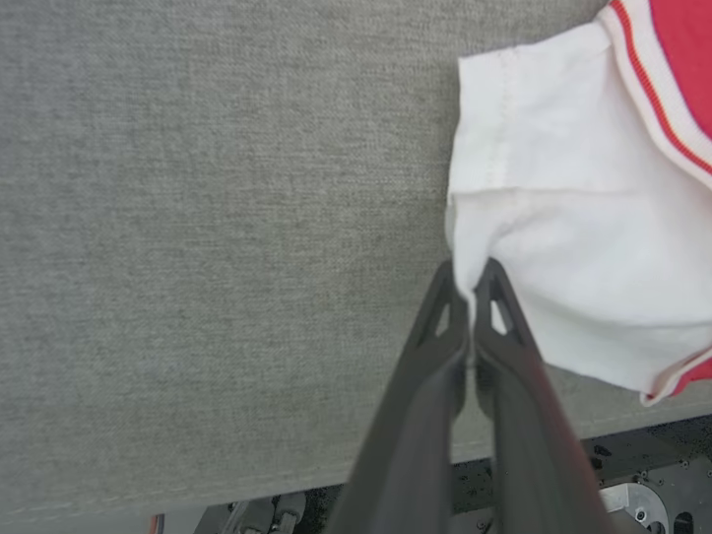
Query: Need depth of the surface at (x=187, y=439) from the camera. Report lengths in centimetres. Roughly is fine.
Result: Close to 16 centimetres.
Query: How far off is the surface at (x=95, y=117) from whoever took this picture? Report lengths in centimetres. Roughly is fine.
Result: The depth is 13 centimetres.
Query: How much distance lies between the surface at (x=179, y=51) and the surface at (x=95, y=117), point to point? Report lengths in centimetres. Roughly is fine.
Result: Best guess: 3 centimetres.
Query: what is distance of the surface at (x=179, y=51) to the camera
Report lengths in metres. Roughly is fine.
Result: Its depth is about 0.13 metres.
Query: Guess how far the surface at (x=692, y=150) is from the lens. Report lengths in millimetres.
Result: Depth: 129 millimetres.
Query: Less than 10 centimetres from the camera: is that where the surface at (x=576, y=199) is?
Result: No
